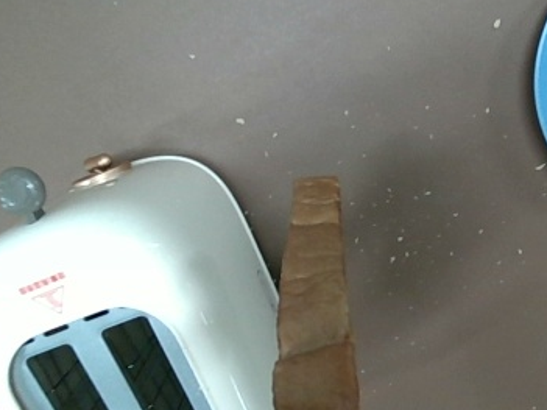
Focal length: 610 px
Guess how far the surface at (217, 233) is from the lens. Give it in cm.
about 37.6 cm
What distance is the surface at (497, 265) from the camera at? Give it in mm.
about 457 mm
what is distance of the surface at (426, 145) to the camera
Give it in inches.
about 17.3 in
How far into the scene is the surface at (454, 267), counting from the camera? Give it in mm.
about 459 mm
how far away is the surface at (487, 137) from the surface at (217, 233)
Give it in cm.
about 21.2 cm
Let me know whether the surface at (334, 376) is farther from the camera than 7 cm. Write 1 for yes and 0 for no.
1
